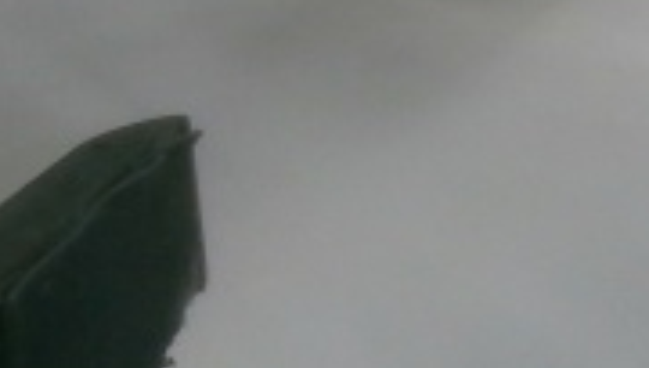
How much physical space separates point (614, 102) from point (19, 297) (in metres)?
0.225

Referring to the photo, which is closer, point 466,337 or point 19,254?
point 19,254

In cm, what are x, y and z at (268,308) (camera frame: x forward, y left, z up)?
(22.2, 1.4, -3.3)

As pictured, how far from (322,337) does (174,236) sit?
0.130 metres

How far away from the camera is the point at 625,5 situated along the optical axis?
11.49 inches

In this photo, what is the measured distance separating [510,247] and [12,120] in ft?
0.656

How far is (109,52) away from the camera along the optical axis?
1.128 ft

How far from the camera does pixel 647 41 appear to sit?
10.71 inches

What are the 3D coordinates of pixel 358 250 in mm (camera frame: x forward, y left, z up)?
(229, -11, -19)

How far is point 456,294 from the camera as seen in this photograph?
8.25 inches

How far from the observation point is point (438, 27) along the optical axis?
307mm

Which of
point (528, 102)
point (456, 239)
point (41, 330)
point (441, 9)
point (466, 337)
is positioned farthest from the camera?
point (441, 9)

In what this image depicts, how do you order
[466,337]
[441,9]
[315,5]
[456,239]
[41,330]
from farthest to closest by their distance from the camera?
[315,5]
[441,9]
[456,239]
[466,337]
[41,330]

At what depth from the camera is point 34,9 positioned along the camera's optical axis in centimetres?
38.9

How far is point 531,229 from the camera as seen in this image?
8.66 inches

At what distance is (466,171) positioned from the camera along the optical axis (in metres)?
0.243

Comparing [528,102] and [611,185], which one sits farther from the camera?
[528,102]

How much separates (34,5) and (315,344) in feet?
0.846

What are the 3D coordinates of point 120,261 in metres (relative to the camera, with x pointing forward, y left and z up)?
(0.076, 0.018, -0.007)

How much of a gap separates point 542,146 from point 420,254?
0.186 feet

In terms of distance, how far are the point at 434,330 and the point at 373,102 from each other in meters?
0.102

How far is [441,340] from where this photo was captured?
0.657 ft

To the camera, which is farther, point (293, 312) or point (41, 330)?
point (293, 312)
